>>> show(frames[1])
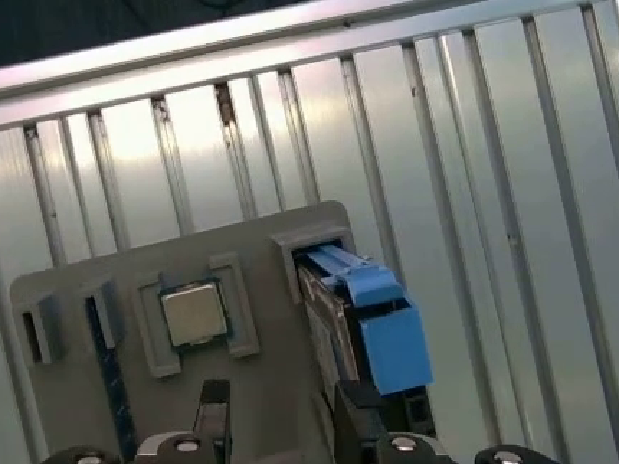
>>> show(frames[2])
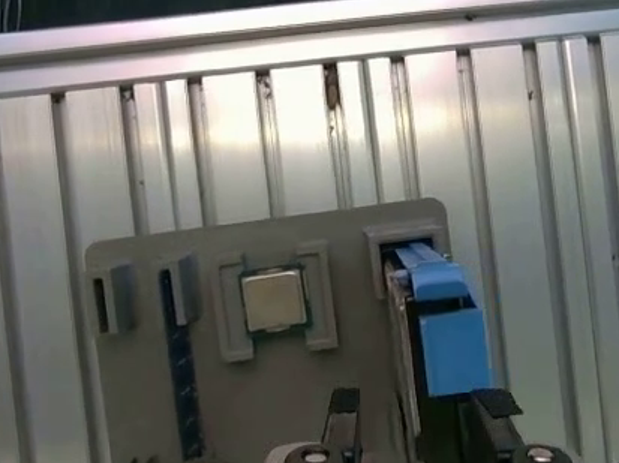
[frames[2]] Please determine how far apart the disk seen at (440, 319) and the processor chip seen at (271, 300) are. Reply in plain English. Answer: It's about 0.157 meters.
